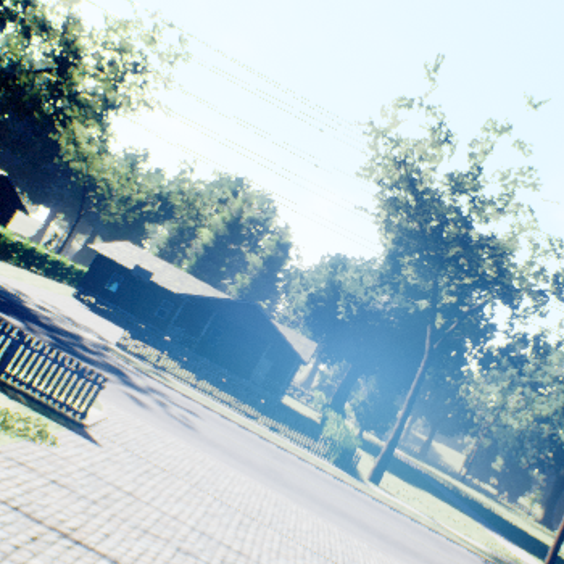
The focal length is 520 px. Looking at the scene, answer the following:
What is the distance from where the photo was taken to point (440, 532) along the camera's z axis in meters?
23.8

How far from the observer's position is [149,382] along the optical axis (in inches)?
961

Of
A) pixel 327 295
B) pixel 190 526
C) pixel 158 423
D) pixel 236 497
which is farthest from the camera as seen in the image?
pixel 327 295

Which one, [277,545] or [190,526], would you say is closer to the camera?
[190,526]

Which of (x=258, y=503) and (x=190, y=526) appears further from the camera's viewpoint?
(x=258, y=503)

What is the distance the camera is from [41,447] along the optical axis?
1084 cm

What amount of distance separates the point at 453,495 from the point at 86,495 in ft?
158

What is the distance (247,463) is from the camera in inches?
719

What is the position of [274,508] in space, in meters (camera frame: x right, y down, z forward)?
(-0.11, 6.35, 14.33)

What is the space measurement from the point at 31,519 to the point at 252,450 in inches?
539

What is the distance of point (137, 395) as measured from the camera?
797 inches

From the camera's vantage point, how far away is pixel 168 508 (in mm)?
10864

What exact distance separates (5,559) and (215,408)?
19457mm

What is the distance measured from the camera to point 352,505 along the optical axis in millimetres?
20238

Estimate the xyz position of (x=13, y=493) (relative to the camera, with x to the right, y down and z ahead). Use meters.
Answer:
(-4.08, 3.32, 8.49)

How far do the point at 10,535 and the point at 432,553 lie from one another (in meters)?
16.5

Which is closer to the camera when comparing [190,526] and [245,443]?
[190,526]

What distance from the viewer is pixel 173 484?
12.5 metres

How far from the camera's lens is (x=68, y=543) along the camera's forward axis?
7.79m

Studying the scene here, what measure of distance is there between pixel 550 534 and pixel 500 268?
60.2m

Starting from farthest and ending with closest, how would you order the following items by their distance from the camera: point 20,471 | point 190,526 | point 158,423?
point 158,423 > point 190,526 > point 20,471

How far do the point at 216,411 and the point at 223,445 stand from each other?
647 centimetres

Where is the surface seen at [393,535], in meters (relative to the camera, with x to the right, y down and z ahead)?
(4.25, 9.50, 18.56)
